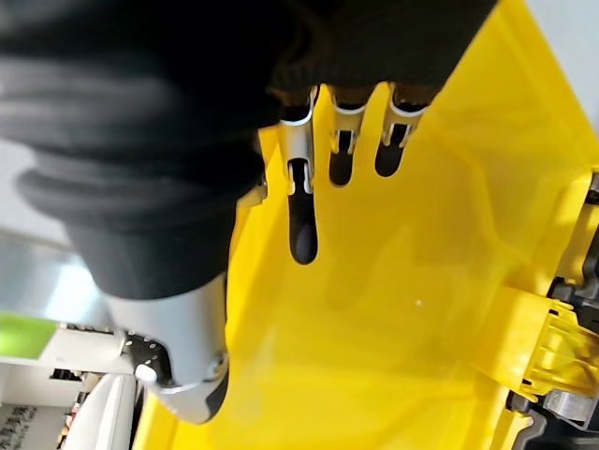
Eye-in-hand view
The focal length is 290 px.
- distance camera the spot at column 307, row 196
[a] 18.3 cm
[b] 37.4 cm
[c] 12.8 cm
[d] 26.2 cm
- [c] 12.8 cm
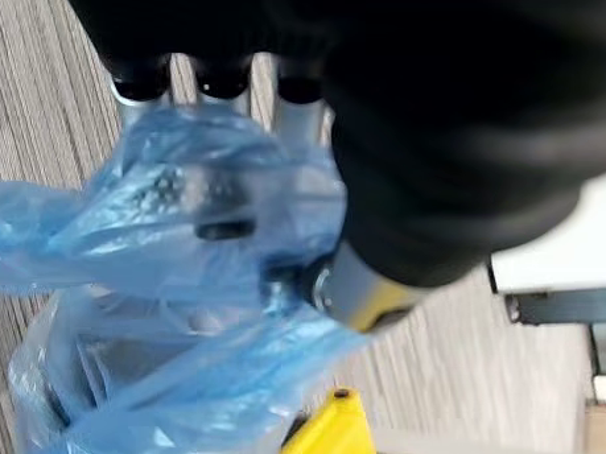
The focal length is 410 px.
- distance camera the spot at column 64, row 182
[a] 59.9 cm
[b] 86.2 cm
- [a] 59.9 cm
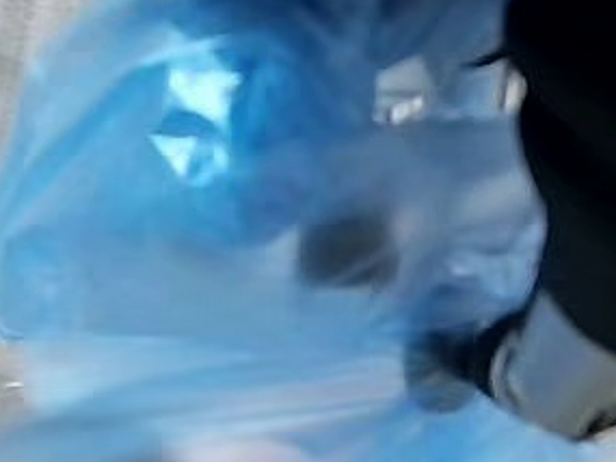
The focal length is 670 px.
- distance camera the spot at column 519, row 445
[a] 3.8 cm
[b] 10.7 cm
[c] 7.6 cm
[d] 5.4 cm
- [b] 10.7 cm
